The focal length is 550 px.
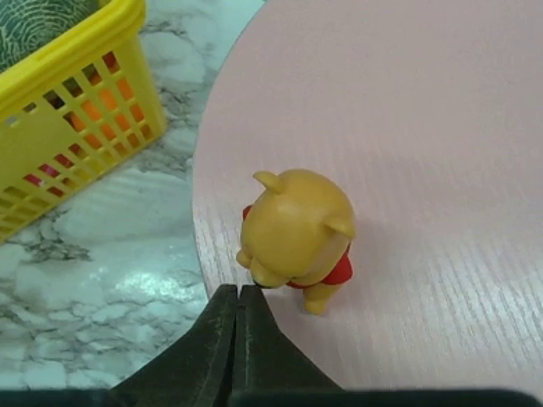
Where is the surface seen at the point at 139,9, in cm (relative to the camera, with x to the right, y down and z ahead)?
(-7.8, -11.5, 32.4)

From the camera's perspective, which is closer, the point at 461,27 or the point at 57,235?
the point at 461,27

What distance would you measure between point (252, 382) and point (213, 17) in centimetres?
55.5

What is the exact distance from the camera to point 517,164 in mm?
157

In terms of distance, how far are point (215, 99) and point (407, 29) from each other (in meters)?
0.063

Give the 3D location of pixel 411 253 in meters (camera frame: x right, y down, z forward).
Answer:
(0.039, 0.014, 0.154)

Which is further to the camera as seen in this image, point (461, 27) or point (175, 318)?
point (175, 318)

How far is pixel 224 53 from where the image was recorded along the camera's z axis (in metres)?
0.574

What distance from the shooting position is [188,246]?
52.7cm

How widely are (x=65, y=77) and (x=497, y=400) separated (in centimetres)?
33.8

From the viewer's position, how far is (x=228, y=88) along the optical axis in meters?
0.171

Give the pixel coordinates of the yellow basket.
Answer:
(24, 113)

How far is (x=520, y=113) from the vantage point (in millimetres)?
160

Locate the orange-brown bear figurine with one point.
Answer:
(299, 229)

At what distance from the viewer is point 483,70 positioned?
0.165m

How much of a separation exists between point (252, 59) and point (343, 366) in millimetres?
96

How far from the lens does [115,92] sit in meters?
0.408

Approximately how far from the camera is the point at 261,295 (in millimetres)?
134

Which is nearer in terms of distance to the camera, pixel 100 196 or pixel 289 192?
pixel 289 192
